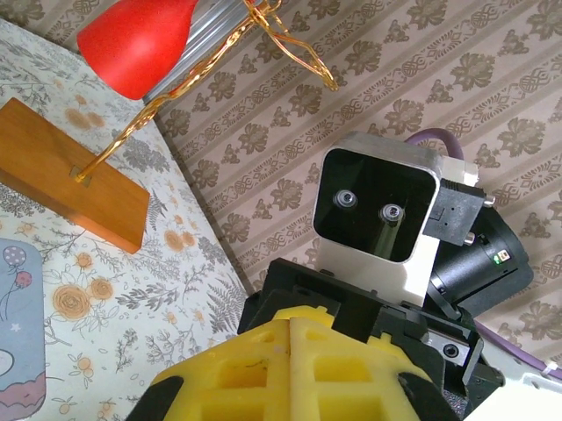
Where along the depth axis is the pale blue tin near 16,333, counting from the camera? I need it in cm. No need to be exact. Maybe 23 centimetres.
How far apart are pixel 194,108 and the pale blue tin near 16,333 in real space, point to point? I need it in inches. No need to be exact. Best guess: 25 inches.
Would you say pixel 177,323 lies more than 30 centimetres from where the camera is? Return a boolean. True
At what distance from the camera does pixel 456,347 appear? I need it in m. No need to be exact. I'd estimate 0.14 metres.
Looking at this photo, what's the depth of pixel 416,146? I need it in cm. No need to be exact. Roughly 13 centimetres.
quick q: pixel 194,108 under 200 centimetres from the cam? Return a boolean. True
